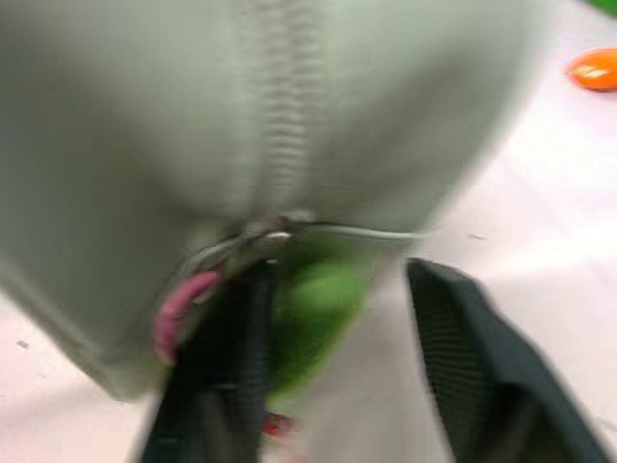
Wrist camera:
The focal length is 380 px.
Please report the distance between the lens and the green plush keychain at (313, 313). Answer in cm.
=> around 8.4 centimetres
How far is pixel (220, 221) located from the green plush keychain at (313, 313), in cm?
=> around 2.9 centimetres
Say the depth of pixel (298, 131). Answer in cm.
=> around 7.0 centimetres
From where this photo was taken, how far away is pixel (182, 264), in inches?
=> around 3.5 inches
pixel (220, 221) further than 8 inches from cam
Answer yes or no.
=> no
